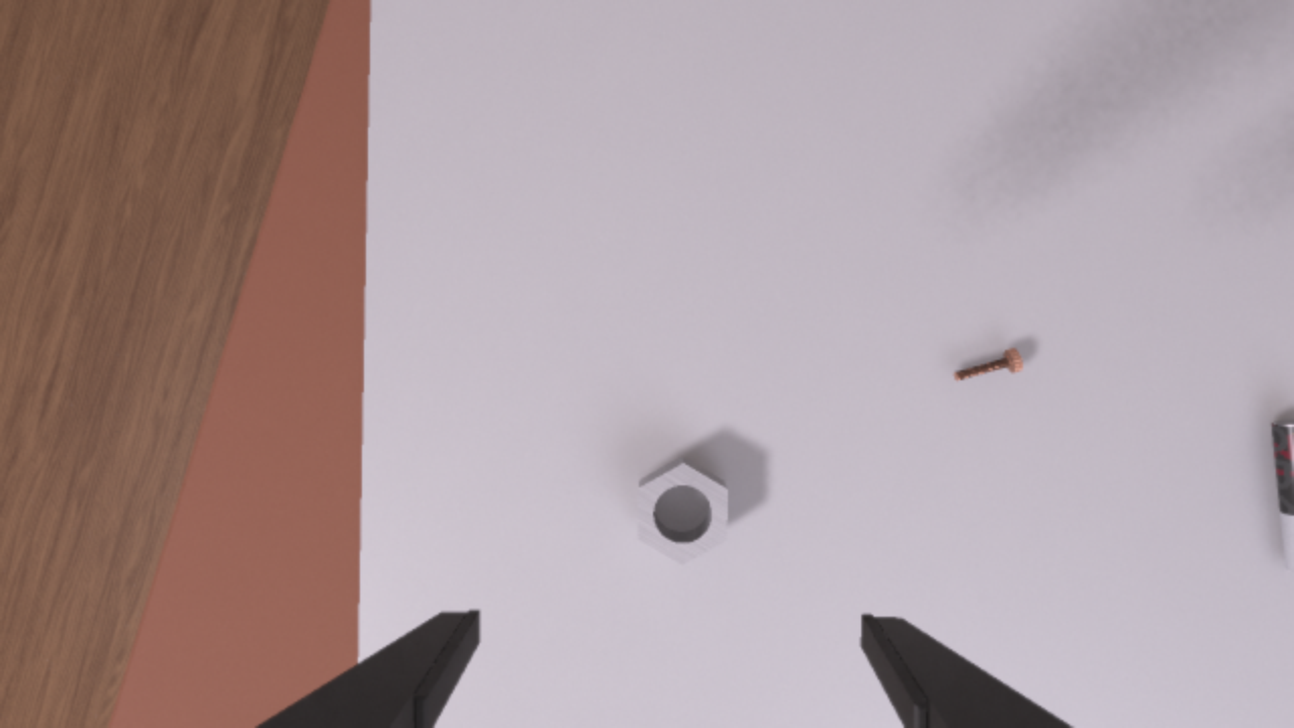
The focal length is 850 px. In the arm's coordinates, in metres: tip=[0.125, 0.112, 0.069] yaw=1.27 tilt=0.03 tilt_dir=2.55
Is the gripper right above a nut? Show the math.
Nut: pixel (690, 538)
Spot straight below the gripper: (666, 483)
Error right in the image ≈ 0.008 m
Error up in the image ≈ -0.014 m
Image right, in the arm's axes = (cos(yaw), sin(yaw)) = (cos(1.27), sin(1.27)) = (0.296, 0.955)
Image up, in the arm's axes = (-sin(yaw), cos(yaw)) = (-0.955, 0.296)
Move = error right × image right + error up × image up = 0.008 × (0.296, 0.955) + (-0.014) × (-0.955, 0.296) = (0.016, 0.003) m
New position = tip + move = (0.125, 0.112) + (0.016, 0.003) = (0.141, 0.115) m
Distance to move = √(0.016² + 0.003²) = 0.016 m
Lined up (within 0.02 m)? 0.016 < 0.02, so yes
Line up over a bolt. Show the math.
Bolt: pixel (1007, 362)
Spot straight below the gripper: (666, 483)
Error right in the image ≈ 0.100 m
Error up in the image ≈ 0.036 m
Image right, in the arm's axes = (cos(yaw), sin(yaw)) = (cos(1.27), sin(1.27)) = (0.296, 0.955)
Image up, in the arm's axes = (-sin(yaw), cos(yaw)) = (-0.955, 0.296)
Move = error right × image right + error up × image up = 0.100 × (0.296, 0.955) + 0.036 × (-0.955, 0.296) = (-0.005, 0.106) m
New position = tip + move = (0.125, 0.112) + (-0.005, 0.106) = (0.120, 0.218) m
Distance to move = √((-0.005)² + 0.106²) = 0.106 m
Lined up to begin with (within 0.02 m)? 0.106 ≥ 0.02, so no
